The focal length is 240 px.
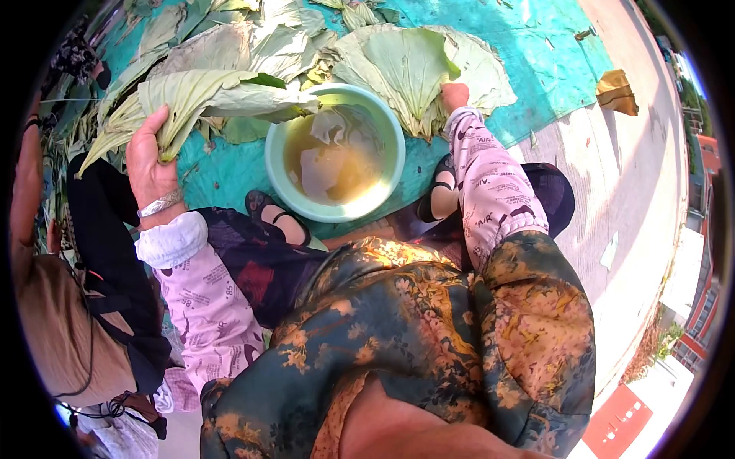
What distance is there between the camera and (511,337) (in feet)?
0.42

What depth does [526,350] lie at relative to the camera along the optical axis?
0.12m

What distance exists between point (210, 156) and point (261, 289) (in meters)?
0.53

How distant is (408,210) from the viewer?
2.268 ft

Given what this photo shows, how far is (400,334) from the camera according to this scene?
0.21m

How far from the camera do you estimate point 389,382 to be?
17.2 centimetres

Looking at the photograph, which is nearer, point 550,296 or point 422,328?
point 550,296

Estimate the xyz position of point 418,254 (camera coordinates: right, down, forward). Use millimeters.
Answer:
(77, 40, 358)

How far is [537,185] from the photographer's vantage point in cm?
27.2

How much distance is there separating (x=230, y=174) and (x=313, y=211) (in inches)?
11.85

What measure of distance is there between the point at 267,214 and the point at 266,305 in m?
0.34

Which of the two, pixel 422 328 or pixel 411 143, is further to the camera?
pixel 411 143

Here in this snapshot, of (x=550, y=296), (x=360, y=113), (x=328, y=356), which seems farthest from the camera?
(x=360, y=113)

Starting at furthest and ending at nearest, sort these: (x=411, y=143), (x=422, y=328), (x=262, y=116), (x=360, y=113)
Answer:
(x=411, y=143) → (x=360, y=113) → (x=262, y=116) → (x=422, y=328)

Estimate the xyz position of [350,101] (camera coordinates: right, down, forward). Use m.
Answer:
(-0.047, -0.328, 0.541)

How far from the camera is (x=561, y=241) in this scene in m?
0.80

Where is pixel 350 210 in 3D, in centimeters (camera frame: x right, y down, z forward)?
(-4.6, -4.5, 59.8)

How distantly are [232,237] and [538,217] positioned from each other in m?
0.39

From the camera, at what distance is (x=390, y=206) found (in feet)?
2.21

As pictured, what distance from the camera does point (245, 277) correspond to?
0.30 metres

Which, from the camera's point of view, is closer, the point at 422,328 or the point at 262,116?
the point at 422,328

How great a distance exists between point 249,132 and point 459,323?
67.8cm

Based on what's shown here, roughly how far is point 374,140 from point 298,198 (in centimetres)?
25.8
